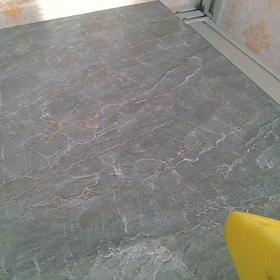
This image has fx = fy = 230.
Need depth of the pale rail near (246, 58) from the camera. Use a full sentence.
=> In camera coordinates, the pale rail near (246, 58) has a depth of 30.7 cm.
In this picture, the pale rail near (246, 58) is left of the gripper or right? Use a full sentence.
=> For alignment with the pale rail near (246, 58), the direction of travel is right.
